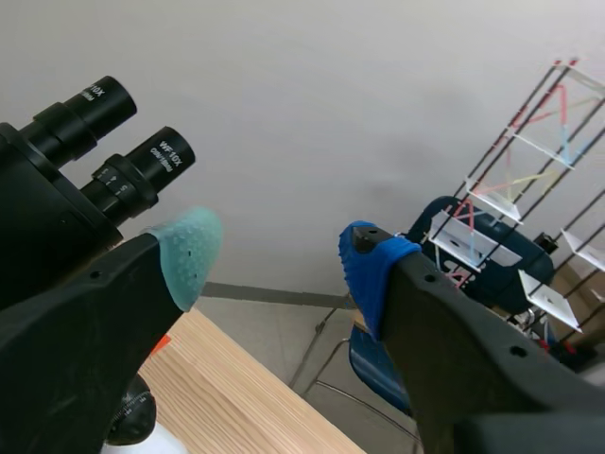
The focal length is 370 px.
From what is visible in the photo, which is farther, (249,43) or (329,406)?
(329,406)

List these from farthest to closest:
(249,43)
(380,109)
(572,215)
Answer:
(572,215) > (380,109) > (249,43)

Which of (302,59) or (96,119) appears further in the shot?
(302,59)

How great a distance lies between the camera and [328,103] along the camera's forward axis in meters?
1.043

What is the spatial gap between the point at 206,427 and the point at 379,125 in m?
0.931

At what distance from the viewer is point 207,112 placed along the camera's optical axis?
0.992 m

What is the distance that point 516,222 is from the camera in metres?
0.961

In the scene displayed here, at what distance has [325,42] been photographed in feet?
3.062

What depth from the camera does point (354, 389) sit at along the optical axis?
1396mm

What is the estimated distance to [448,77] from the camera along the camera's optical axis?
3.472 ft

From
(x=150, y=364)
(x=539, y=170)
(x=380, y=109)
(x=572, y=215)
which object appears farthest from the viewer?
(x=572, y=215)

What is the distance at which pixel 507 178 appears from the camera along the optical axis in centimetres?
119.7

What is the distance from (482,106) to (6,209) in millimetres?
1240

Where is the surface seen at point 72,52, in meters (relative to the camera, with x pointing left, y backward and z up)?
(0.543, -0.839, 0.397)

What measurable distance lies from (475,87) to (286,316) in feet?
3.531

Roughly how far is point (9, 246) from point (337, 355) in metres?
1.433

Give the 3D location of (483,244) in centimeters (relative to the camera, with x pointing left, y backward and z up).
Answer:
(-47.7, -100.4, -5.3)

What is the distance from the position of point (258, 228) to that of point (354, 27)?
0.691 meters

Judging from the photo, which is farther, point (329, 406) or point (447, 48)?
point (329, 406)

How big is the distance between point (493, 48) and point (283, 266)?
0.994 metres

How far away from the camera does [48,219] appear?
184 millimetres

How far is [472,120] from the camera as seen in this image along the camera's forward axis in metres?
1.169

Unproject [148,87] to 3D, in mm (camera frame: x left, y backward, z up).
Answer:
(401, -921, 346)
